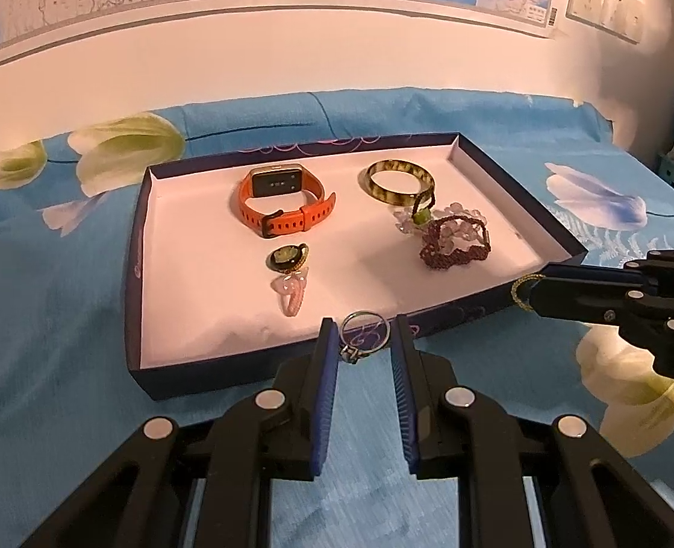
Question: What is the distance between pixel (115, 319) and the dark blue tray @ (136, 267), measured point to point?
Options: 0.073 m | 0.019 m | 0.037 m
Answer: 0.037 m

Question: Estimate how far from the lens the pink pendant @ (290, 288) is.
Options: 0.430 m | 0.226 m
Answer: 0.226 m

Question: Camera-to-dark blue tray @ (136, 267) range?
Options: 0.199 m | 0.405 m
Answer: 0.199 m

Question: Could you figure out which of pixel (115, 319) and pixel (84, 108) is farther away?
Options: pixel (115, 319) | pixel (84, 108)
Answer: pixel (84, 108)

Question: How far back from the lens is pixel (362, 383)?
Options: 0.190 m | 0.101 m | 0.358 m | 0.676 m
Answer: 0.190 m

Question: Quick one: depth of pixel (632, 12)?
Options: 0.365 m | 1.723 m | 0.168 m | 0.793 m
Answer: 0.365 m

